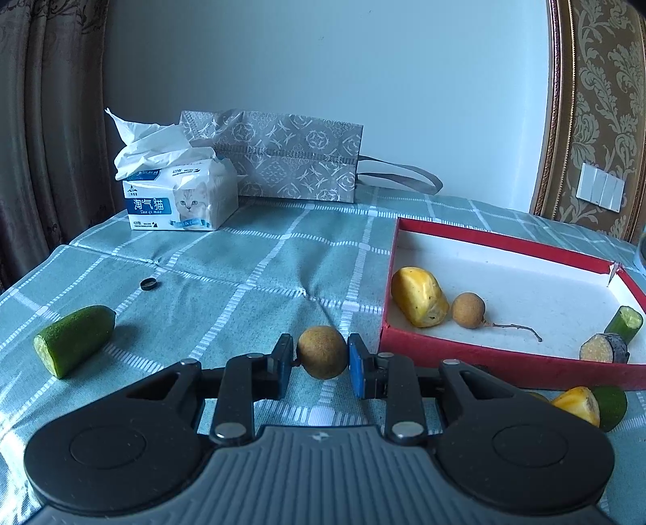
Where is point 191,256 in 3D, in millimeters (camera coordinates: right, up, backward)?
(-128, 13, -283)

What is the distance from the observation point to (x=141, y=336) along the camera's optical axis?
0.188 metres

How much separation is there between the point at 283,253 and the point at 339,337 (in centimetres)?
17.2

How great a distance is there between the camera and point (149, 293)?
0.755 ft

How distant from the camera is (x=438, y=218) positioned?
1.302 feet

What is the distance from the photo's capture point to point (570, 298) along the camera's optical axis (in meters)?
0.243

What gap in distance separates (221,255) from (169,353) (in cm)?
13.4

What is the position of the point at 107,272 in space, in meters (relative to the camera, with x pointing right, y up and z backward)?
(-0.214, -0.003, -0.250)

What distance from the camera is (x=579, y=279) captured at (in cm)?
27.0

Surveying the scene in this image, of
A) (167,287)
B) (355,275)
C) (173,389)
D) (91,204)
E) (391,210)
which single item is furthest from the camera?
(91,204)

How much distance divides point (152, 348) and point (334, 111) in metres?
0.646

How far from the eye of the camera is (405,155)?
658 mm

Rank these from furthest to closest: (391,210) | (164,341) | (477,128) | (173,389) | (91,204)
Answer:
(91,204)
(477,128)
(391,210)
(164,341)
(173,389)

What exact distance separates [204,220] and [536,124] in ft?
2.329

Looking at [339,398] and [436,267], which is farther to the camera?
[436,267]

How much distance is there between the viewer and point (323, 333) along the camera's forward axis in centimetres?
14.1

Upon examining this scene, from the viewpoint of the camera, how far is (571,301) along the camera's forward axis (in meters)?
0.238

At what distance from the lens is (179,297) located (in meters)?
0.229

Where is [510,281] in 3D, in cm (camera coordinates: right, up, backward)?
(19.8, -1.2, -26.9)

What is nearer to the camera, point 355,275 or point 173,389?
point 173,389

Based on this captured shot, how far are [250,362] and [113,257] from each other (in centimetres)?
27.6

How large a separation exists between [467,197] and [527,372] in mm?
623

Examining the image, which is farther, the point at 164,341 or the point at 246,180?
the point at 246,180
